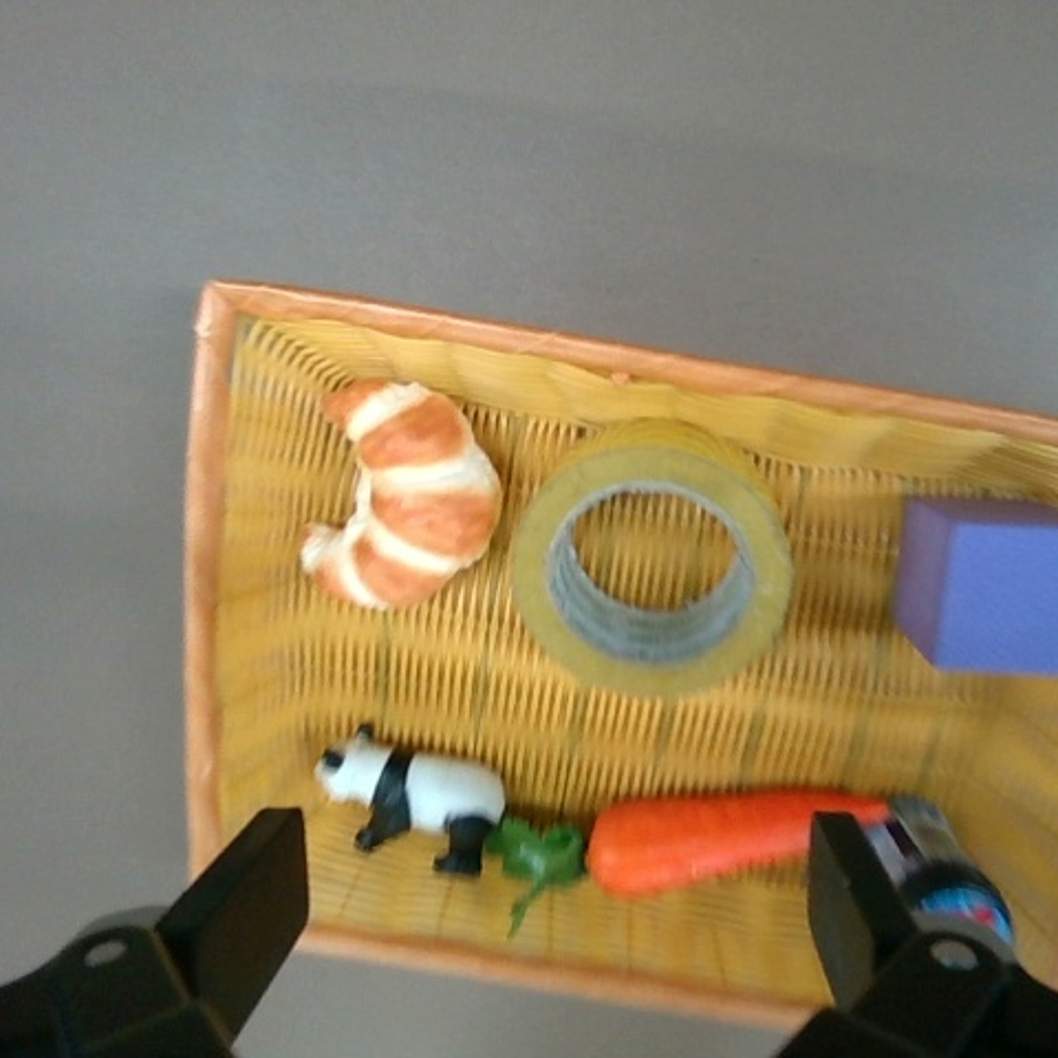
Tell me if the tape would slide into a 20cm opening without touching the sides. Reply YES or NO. YES
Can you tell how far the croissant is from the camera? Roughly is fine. 35cm
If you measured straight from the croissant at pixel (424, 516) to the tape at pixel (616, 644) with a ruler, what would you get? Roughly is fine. 10cm
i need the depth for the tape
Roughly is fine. 37cm
